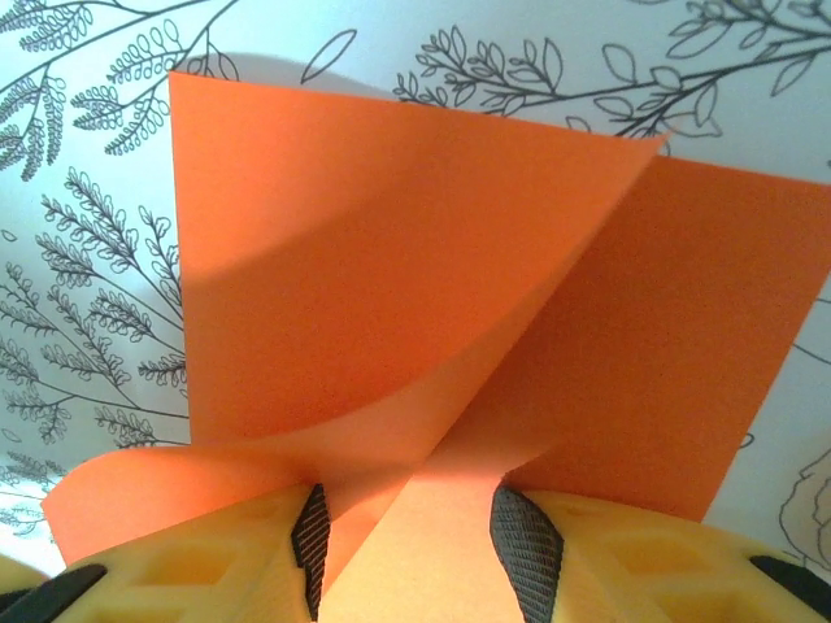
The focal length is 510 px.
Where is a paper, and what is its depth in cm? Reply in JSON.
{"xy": [552, 308], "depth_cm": 7.1}
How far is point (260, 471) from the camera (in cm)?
10.1
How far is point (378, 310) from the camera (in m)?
0.081
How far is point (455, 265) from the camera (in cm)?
7.3
